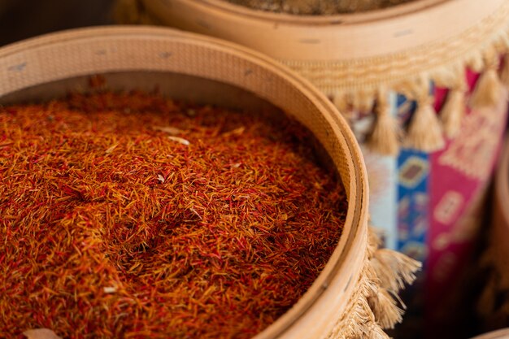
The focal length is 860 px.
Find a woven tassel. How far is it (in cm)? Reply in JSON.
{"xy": [384, 130], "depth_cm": 84.1}
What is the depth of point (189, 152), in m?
0.725
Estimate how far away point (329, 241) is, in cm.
68.2
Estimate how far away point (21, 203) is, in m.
0.687
